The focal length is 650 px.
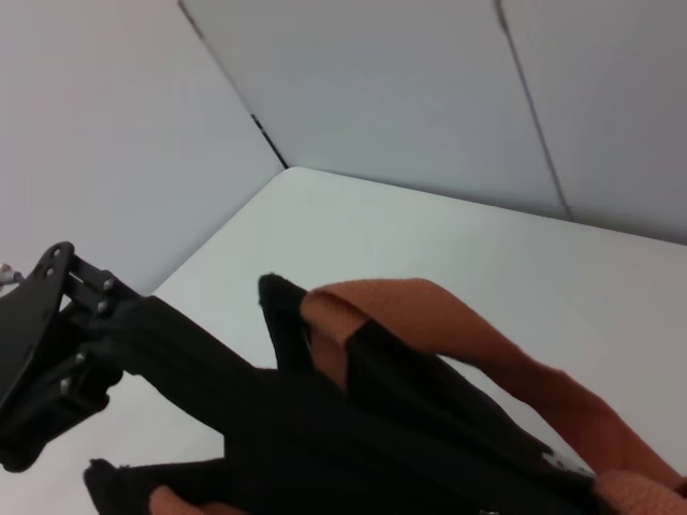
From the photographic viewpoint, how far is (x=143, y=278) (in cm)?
75.7

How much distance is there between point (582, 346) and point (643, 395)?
0.054 m

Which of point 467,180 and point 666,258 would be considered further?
point 467,180

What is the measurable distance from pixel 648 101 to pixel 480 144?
0.162 meters

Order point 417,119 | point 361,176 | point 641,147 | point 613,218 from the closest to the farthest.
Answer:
point 641,147 < point 613,218 < point 417,119 < point 361,176

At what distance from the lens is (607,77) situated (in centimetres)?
40.9

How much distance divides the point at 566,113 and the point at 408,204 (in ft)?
0.716

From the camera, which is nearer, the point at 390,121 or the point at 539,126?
the point at 539,126

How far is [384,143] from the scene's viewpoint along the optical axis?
2.108 ft

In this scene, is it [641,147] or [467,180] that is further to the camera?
[467,180]

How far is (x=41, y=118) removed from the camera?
64.4 cm

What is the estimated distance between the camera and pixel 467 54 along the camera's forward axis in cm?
47.6

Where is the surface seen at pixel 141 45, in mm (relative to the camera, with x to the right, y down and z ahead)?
(-219, -224, 686)

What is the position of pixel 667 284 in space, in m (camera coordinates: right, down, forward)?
(0.212, 0.017, 0.441)

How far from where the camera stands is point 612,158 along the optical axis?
459 mm

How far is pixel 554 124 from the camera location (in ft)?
1.545

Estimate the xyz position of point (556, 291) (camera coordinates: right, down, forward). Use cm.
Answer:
(15.1, 2.4, 48.0)

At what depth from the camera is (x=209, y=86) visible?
2.455 ft

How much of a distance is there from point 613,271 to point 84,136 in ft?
1.718

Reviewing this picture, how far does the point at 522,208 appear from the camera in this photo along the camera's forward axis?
0.577 metres

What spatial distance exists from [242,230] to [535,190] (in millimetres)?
357

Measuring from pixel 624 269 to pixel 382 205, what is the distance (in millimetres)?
265

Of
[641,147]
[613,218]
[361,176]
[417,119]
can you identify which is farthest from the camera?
[361,176]
